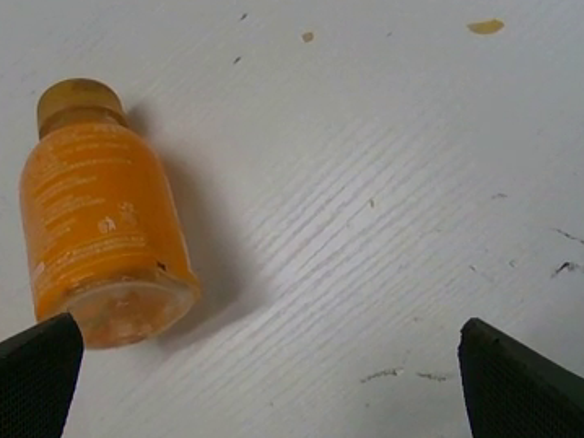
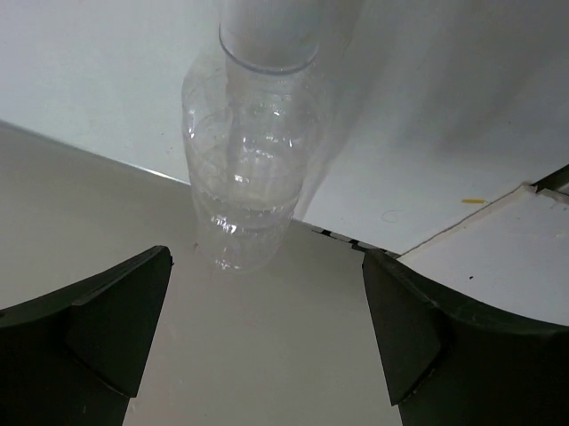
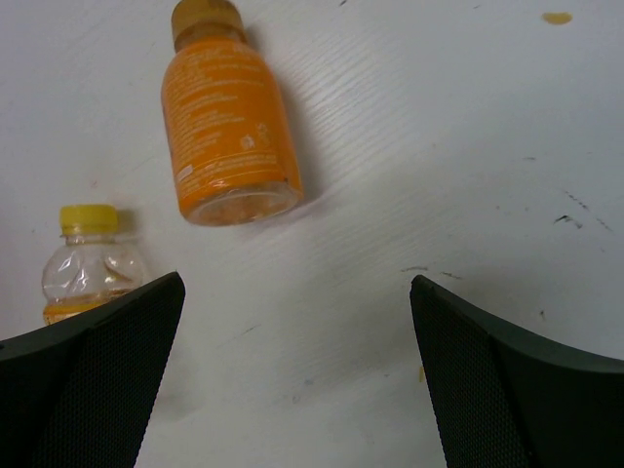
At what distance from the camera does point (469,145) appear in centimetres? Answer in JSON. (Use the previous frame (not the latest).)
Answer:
{"value_cm": 17.1}
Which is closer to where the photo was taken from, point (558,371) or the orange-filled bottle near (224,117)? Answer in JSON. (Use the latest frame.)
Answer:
{"value": "point (558,371)"}
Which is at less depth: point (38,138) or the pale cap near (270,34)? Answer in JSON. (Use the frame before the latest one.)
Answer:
{"value": "pale cap near (270,34)"}
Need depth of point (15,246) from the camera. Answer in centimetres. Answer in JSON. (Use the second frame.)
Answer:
{"value_cm": 32.7}
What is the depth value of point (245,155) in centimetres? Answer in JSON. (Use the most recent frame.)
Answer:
{"value_cm": 17.0}
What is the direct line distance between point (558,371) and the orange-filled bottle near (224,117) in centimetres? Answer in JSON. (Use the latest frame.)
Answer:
{"value_cm": 15.6}
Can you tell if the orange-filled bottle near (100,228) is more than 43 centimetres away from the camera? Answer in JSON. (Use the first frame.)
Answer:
{"value": false}
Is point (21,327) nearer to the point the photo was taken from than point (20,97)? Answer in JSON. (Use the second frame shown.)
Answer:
{"value": true}
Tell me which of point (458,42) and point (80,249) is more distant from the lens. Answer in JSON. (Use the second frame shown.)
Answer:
{"value": "point (80,249)"}
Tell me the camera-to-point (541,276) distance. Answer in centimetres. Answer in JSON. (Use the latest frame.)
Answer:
{"value_cm": 21.4}
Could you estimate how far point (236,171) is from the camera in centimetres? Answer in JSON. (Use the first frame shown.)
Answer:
{"value_cm": 29.6}
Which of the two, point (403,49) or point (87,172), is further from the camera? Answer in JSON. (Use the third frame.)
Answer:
{"value": "point (87,172)"}
